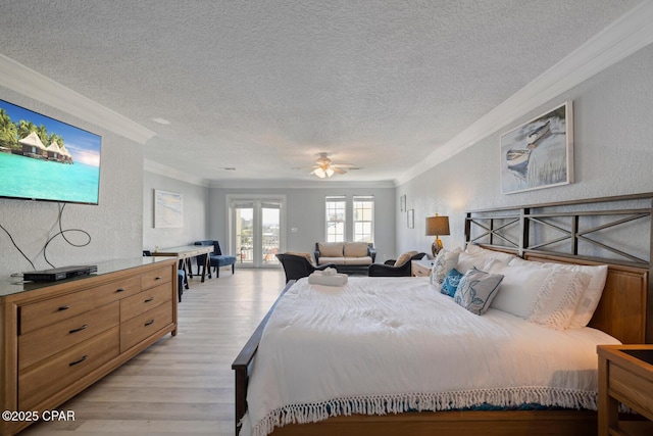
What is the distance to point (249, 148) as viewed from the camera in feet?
15.0

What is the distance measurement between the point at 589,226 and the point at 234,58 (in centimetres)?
284

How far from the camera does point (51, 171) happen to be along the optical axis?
2.40 metres

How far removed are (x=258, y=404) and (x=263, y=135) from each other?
3.21 metres

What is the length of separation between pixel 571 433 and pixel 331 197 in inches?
282

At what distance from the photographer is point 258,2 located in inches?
60.6

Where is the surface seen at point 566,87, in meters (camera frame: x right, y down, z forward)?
(1.86, -1.01, 2.20)

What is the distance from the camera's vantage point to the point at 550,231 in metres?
2.42

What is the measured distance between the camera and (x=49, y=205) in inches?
99.3

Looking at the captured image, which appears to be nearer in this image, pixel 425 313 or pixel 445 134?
pixel 425 313

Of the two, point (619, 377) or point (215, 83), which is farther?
point (215, 83)

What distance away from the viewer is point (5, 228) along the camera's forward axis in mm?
2189

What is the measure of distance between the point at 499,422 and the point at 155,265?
315 cm

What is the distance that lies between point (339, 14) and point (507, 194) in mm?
2412

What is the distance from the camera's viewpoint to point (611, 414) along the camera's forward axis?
1.35m

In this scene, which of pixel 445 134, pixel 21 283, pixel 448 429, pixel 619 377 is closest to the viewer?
pixel 619 377

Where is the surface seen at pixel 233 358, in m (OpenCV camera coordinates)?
(-0.91, 1.37, 2.76)

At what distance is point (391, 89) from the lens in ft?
8.37

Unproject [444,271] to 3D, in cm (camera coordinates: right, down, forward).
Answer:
(116, 52, 279)

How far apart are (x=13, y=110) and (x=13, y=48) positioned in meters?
0.43

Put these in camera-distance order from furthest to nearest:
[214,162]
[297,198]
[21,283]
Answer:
[297,198], [214,162], [21,283]

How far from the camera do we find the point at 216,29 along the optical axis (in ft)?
5.74

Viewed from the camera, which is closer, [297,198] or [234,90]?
[234,90]
